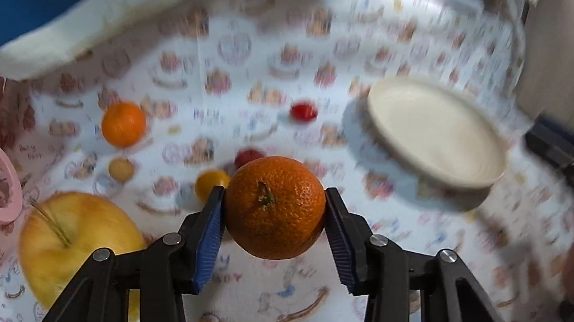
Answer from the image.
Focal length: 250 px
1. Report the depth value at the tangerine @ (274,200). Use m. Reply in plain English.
The depth is 0.101 meters.
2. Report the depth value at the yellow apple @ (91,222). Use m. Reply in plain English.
The depth is 0.097 meters.
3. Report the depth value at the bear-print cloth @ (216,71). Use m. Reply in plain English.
The depth is 0.259 meters.
